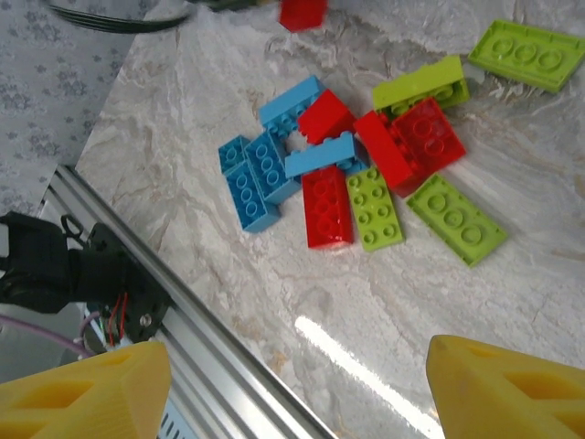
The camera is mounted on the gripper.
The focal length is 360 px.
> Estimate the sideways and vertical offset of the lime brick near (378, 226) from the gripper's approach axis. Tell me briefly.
The gripper should go 65 mm right and 49 mm down.
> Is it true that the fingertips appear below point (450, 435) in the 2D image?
No.
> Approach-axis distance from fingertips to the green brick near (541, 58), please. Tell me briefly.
Still 187 mm.
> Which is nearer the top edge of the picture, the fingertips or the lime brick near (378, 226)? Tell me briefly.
The lime brick near (378, 226) is nearer the top of the picture than the fingertips.
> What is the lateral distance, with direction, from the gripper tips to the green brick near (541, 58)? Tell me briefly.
Probably 164 mm right.
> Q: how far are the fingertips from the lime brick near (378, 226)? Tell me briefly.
roughly 193 mm
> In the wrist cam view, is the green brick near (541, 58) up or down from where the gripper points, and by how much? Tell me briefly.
Moving 69 mm up aligns it.
